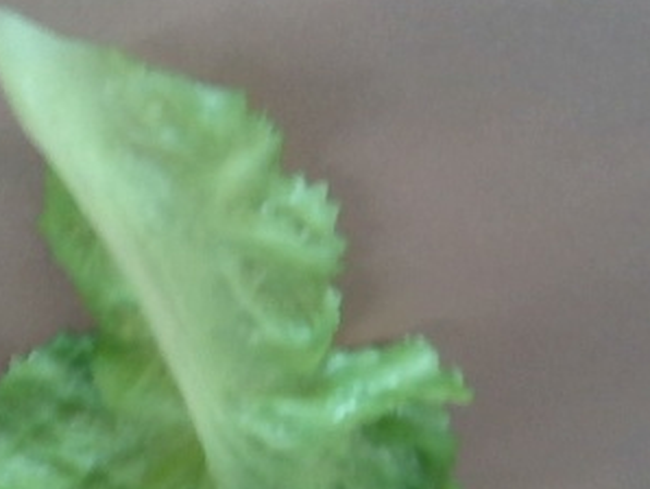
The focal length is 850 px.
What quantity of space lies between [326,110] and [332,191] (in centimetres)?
1.6

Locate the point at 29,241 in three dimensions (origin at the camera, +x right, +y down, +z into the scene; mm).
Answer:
(-60, -1, 171)

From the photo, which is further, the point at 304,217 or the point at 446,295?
the point at 446,295

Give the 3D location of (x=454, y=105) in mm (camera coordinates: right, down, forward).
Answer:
(27, -28, 177)

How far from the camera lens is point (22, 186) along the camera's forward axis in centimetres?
16.9

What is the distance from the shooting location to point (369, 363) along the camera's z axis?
6.92 inches

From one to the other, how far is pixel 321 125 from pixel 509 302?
58 mm

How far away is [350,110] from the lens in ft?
0.572

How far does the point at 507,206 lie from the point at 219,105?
7.3cm

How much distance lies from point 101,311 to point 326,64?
0.217 feet

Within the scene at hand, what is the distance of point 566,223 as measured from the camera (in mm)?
187

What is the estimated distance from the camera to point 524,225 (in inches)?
7.29

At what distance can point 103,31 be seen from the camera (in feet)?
0.539

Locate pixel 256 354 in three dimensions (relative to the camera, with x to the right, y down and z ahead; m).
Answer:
(-0.013, 0.021, 0.159)

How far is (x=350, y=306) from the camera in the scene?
184 millimetres

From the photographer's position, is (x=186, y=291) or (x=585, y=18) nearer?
(x=186, y=291)

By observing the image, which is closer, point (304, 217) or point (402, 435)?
point (304, 217)

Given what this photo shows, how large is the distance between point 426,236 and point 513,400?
4.5 centimetres

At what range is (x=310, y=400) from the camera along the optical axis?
0.552ft

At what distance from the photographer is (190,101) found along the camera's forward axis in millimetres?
136

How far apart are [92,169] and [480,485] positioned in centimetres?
12.3
